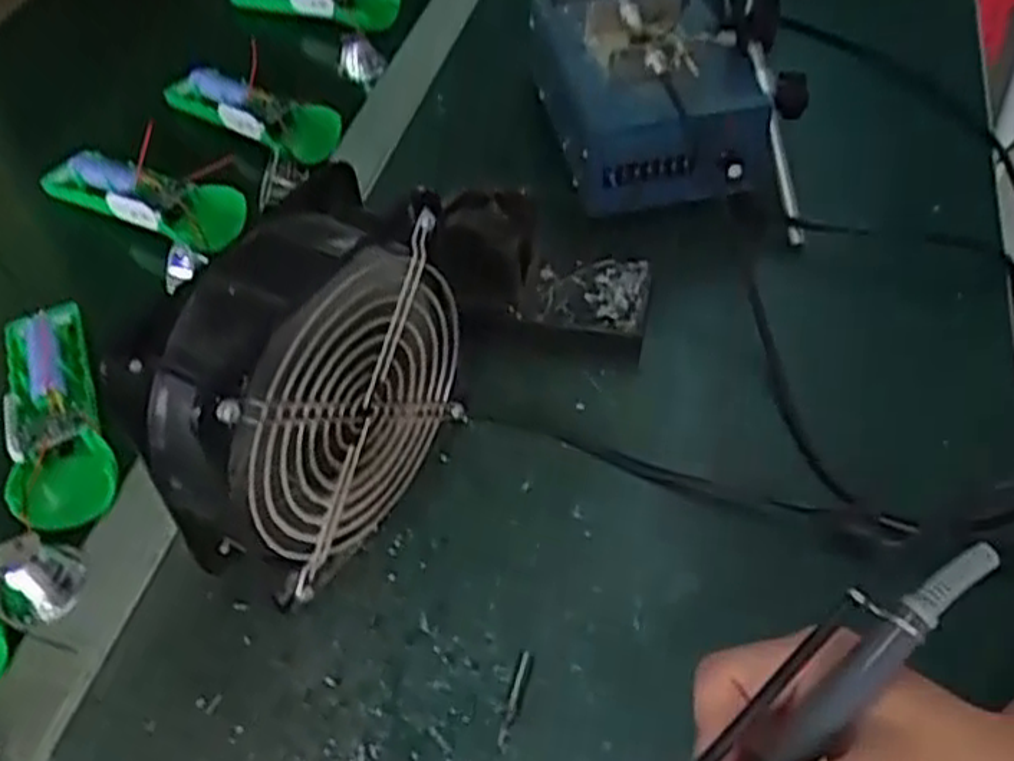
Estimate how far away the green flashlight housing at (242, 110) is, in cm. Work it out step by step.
Opposite edges: (168, 86), (338, 143)
True size ≈ 10.8 cm
Size in pixels = sqrt((338 - 168)^2 + (143 - 86)^2) = 179 px
Focal length ≈ 1000 px
Distance = focal length * true size / size in pixels = 1000 * 10.8 / 179 = 60.3 cm
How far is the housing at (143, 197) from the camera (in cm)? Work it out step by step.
Opposite edges: (56, 165), (241, 233)
True size ≈ 11.3 cm
Size in pixels = sqrt((241 - 56)^2 + (233 - 165)^2) = 197 px
Distance = focal length * true size / size in pixels = 1000 * 11.3 / 197 = 57.4 cm
